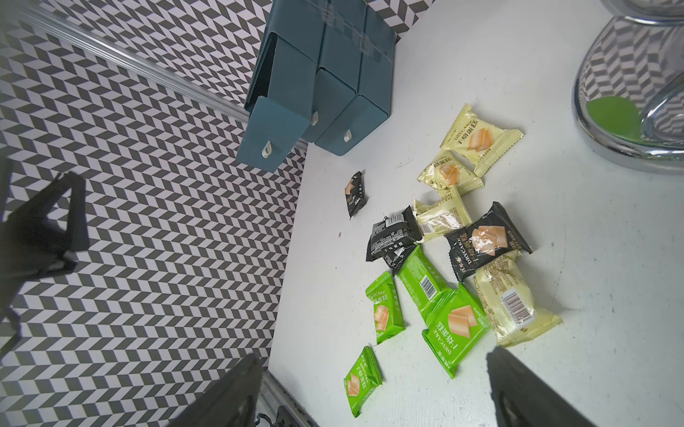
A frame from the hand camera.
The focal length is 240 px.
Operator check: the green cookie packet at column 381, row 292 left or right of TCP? right
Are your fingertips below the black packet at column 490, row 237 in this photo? yes
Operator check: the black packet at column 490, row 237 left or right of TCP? right
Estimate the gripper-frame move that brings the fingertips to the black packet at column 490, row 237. 4.6 inches right, 0.9 inches down, 5.2 inches forward
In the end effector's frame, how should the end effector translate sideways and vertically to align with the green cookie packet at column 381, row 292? 1.1 inches right, 5.9 inches down
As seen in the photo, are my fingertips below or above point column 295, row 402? above
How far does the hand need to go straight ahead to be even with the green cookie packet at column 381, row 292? about 8.0 inches
